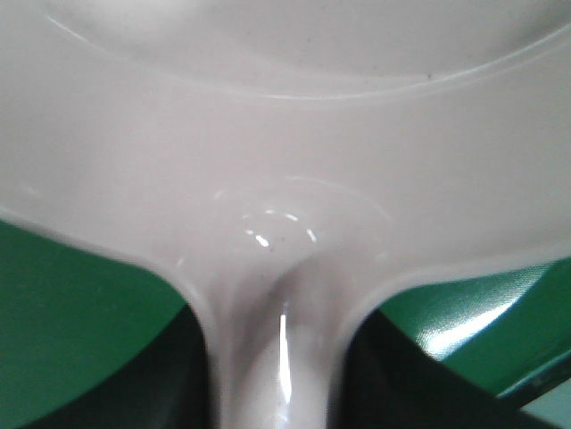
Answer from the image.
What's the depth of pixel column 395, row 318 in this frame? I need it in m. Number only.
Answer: 0.187
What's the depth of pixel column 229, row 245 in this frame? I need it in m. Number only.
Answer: 0.114
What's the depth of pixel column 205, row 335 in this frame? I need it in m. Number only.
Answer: 0.089
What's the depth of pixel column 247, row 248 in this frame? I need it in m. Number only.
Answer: 0.113
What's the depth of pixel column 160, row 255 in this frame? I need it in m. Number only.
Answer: 0.151
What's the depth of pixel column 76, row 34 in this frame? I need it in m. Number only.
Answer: 0.115
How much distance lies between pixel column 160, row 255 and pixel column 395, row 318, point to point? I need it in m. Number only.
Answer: 0.102
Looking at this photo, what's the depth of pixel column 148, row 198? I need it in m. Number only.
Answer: 0.116
